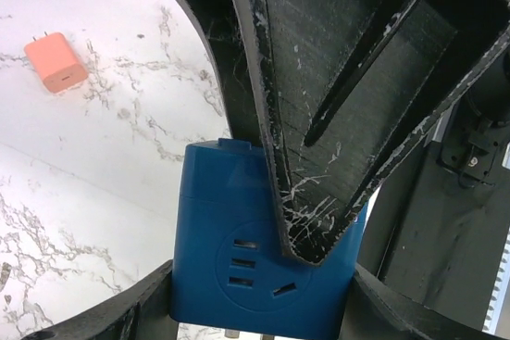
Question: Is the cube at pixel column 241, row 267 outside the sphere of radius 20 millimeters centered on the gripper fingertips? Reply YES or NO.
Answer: YES

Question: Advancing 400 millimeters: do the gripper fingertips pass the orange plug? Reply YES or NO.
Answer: YES

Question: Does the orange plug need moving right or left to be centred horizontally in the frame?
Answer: right

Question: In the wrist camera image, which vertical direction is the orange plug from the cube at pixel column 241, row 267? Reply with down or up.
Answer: up

